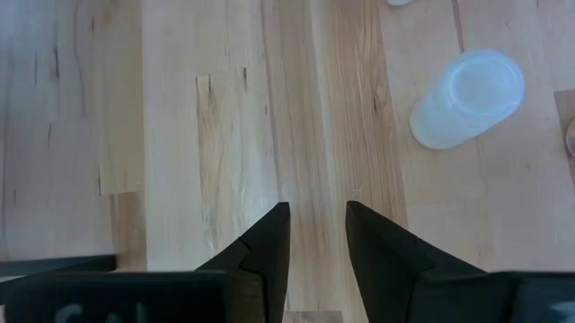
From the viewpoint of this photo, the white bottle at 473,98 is 4.5 inches away.
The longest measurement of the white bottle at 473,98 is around 2.4 inches.
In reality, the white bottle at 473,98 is 1.1 inches wide.
